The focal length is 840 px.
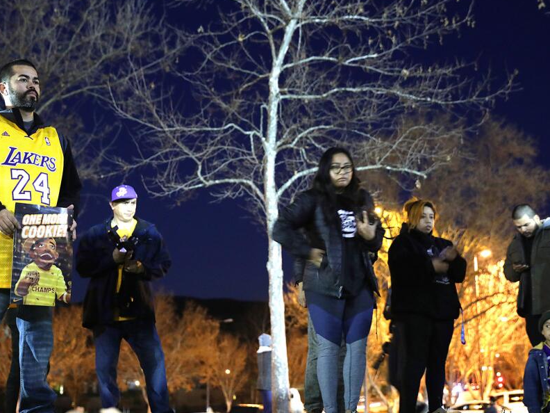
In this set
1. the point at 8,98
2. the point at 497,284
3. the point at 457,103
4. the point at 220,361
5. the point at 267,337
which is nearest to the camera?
the point at 8,98

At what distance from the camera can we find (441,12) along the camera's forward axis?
62.8ft

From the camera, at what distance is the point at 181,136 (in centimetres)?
2002

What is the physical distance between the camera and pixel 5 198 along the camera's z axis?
5.82m

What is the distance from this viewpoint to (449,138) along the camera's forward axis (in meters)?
25.9

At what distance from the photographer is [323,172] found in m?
7.08

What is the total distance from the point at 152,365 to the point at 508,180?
25.7 m

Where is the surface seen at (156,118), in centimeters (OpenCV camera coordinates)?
(-281, -209, 1979)

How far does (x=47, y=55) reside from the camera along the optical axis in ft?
74.8

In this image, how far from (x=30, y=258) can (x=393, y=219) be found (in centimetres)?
1924

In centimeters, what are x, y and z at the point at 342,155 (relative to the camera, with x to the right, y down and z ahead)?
(57, -43, 708)

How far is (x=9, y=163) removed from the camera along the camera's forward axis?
19.3ft

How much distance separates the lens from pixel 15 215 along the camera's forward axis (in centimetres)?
569

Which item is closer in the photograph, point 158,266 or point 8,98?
point 8,98

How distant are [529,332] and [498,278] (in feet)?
69.2

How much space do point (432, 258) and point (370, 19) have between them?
12677 millimetres

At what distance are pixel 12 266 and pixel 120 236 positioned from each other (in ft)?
7.84

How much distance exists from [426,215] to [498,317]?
79.5ft

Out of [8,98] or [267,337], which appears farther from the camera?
[267,337]

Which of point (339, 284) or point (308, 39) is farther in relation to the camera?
point (308, 39)

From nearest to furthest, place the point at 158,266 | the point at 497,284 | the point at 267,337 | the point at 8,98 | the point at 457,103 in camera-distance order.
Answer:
the point at 8,98, the point at 158,266, the point at 267,337, the point at 457,103, the point at 497,284

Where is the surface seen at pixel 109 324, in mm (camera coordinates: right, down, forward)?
(-1526, 1084, 7697)

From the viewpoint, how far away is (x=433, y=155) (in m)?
20.2
